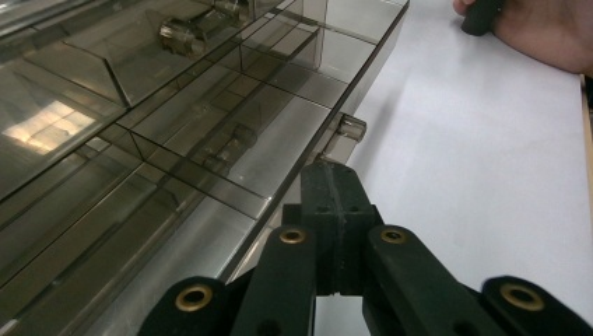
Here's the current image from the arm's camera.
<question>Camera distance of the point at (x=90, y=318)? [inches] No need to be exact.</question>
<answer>4 inches</answer>
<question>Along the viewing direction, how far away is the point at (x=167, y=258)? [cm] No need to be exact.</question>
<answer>14 centimeters</answer>
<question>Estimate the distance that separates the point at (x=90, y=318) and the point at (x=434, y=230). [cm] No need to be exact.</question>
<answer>15 centimeters</answer>
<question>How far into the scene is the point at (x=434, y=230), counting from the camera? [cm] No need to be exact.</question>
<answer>16 centimeters</answer>
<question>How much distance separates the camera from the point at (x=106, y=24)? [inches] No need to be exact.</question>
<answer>3 inches</answer>
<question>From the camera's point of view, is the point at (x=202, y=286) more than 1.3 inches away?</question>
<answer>Yep</answer>
